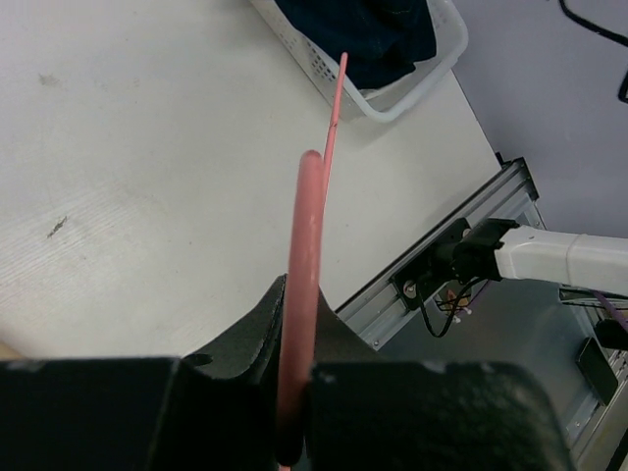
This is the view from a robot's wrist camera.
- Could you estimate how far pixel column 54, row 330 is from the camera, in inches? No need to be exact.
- Close to 17 inches.
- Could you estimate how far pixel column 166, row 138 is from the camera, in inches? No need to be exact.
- Close to 20 inches.
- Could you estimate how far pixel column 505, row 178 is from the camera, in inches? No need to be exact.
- Close to 31 inches.
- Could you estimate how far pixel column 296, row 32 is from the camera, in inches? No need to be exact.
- Close to 20 inches.
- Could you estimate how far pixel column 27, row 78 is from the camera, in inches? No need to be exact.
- Close to 17 inches.
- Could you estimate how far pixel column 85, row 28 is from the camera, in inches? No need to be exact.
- Close to 18 inches.
